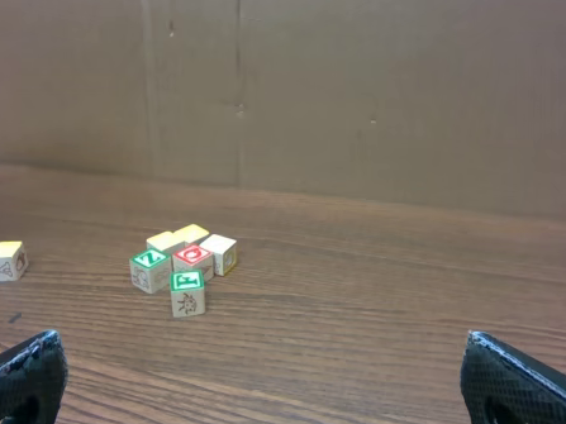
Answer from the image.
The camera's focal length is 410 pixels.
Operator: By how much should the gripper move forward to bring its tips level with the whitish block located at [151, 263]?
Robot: Approx. 27.1 cm
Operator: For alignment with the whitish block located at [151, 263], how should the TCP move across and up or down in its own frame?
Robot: Left: 11.0 cm; down: 15.1 cm
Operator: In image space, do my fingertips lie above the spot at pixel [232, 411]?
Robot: Yes
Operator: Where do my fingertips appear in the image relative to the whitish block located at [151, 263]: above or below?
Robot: Below
